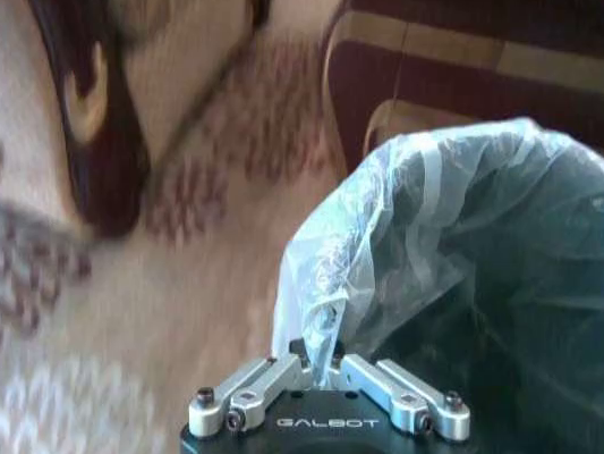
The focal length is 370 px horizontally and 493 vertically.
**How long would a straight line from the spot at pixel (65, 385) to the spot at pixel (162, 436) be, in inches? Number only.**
8.3

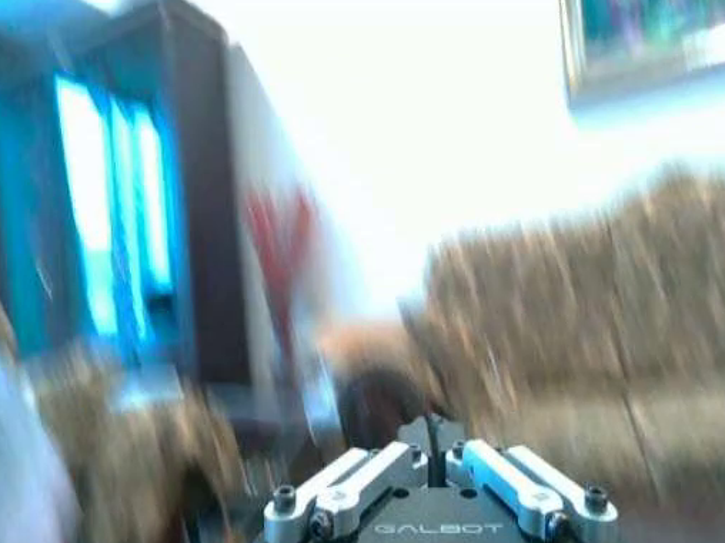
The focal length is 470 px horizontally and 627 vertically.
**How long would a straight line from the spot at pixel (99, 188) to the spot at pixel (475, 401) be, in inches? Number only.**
92.3

